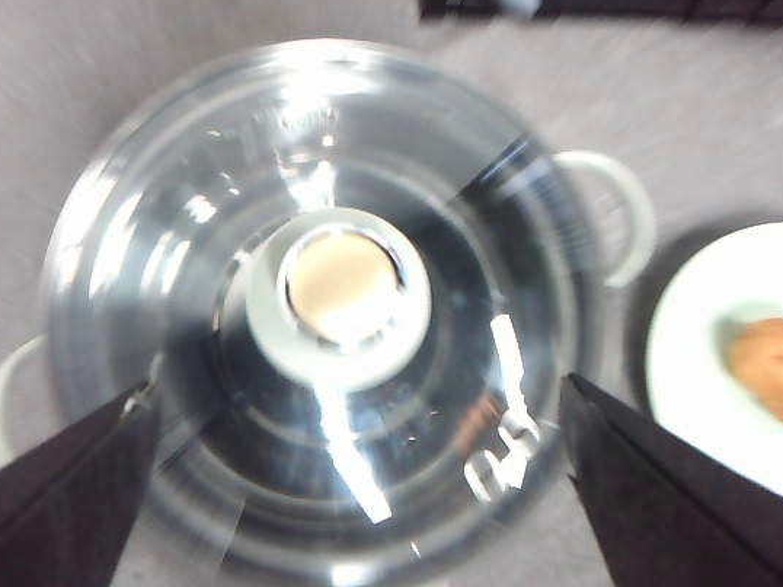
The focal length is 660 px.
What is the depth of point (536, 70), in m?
0.48
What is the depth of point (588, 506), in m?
0.11
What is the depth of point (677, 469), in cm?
9.0
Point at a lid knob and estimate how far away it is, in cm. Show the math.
Pixel: (338, 283)
Endpoints: (309, 328), (375, 243)
Size in the image = √((375 - 309)² + (328 - 243)²) = 108 px
Physical size ≈ 3.8 cm
Distance = focal length × physical size / size in the image = 660 × 3.8 / 108 = 23.2 cm
